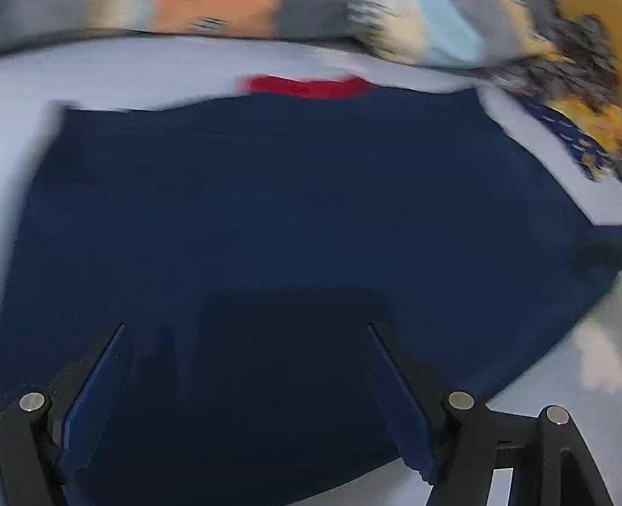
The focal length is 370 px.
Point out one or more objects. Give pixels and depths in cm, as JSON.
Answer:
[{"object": "flat navy-blue cloth garment", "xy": [298, 236], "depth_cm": 23.0}]

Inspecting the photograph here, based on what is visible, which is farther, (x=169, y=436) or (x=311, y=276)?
(x=311, y=276)

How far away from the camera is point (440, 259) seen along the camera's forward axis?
0.841 feet

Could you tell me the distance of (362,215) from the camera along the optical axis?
0.26 metres

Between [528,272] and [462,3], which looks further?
[462,3]

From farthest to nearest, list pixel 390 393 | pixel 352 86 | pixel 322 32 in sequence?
1. pixel 322 32
2. pixel 352 86
3. pixel 390 393

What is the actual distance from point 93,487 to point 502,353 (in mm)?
243

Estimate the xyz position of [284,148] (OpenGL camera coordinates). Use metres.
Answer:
(-0.020, 0.084, -0.283)

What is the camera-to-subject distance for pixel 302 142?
11.55 inches

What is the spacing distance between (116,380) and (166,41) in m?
0.48

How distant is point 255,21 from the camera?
1.446ft

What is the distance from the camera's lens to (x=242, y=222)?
225 millimetres

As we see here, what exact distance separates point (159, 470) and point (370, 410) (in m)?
0.10

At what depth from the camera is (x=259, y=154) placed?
0.27 m

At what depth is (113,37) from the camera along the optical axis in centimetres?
39.3

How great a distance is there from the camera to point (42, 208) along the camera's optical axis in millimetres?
179

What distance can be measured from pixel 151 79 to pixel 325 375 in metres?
0.35

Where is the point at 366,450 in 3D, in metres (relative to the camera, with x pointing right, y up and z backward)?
(0.030, -0.096, -0.159)
